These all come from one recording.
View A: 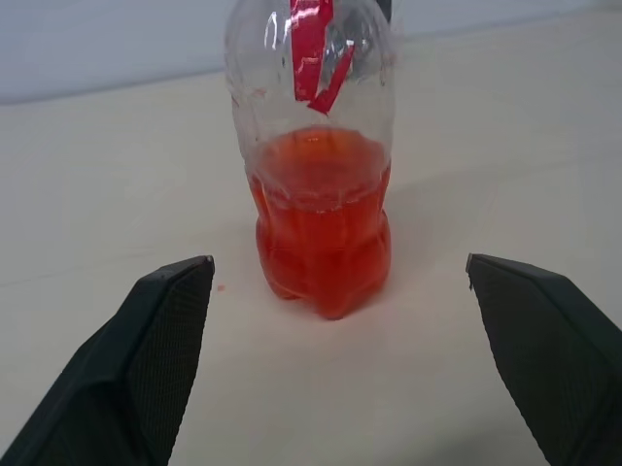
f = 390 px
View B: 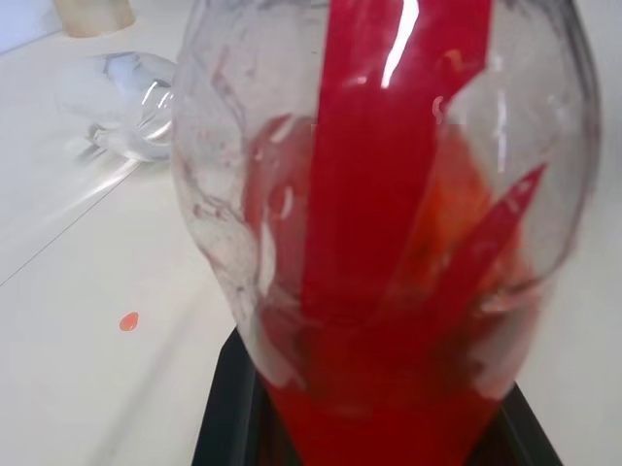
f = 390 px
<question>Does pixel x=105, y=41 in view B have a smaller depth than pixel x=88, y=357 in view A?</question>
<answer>No</answer>
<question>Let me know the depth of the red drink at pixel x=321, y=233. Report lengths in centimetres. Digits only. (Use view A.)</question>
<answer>15.3</answer>
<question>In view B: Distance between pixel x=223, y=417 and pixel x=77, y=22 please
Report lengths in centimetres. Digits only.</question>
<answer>65.7</answer>
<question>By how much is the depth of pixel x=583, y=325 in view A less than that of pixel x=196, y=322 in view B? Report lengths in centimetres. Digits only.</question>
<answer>11.2</answer>
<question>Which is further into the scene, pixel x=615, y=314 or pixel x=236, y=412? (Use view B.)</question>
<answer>pixel x=615, y=314</answer>
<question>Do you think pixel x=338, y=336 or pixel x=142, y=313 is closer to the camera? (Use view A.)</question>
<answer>pixel x=142, y=313</answer>
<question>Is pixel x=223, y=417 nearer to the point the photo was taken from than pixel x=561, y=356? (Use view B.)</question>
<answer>Yes</answer>
